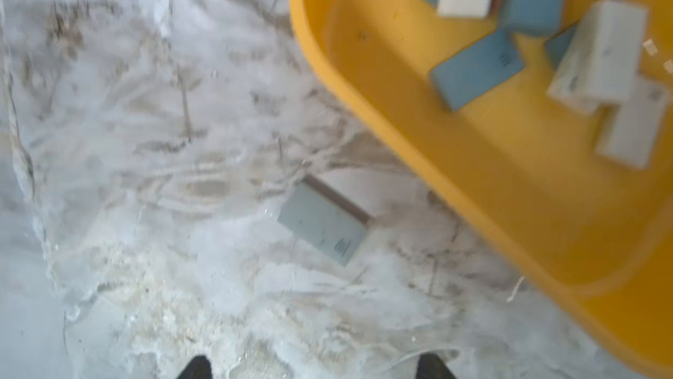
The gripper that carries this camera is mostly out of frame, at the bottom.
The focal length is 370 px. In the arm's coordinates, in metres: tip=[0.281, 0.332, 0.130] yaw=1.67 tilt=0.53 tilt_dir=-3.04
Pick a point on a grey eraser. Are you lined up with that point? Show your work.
Grey eraser: pixel (324, 221)
Where the gripper would land: (319, 277)
Offset right in the image ≈ 0.002 m
Offset up in the image ≈ 0.030 m
Image right, in the arm's axes = (cos(yaw), sin(yaw)) = (cos(1.67), sin(1.67)) = (-0.099, 0.995)
Image up, in the arm's axes = (-sin(yaw), cos(yaw)) = (-0.995, -0.099)
Move = offset right × image right + offset up × image up = 0.002 × (-0.099, 0.995) + 0.030 × (-0.995, -0.099) = (-0.030, -0.001) m
New position = tip + move = (0.281, 0.332) + (-0.030, -0.001) = (0.251, 0.331) m
Length of the move = √((-0.030)² + (-0.001)²) = 0.030 m
Lined up (within 0.02 m)? 0.030 ≥ 0.02, so no
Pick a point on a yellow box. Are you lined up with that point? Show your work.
Yellow box: pixel (509, 203)
Where the gripper would land: (319, 277)
Offset right in the image ≈ 0.104 m
Offset up in the image ≈ 0.039 m
Image right, in the arm's axes = (cos(yaw), sin(yaw)) = (cos(1.67), sin(1.67)) = (-0.099, 0.995)
Image up, in the arm's axes = (-sin(yaw), cos(yaw)) = (-0.995, -0.099)
Move = offset right × image right + offset up × image up = 0.104 × (-0.099, 0.995) + 0.039 × (-0.995, -0.099) = (-0.049, 0.100) m
New position = tip + move = (0.281, 0.332) + (-0.049, 0.100) = (0.232, 0.432) m
Length of the move = √((-0.049)² + 0.100²) = 0.111 m
Lined up (within 0.02 m)? 0.111 ≥ 0.02, so no
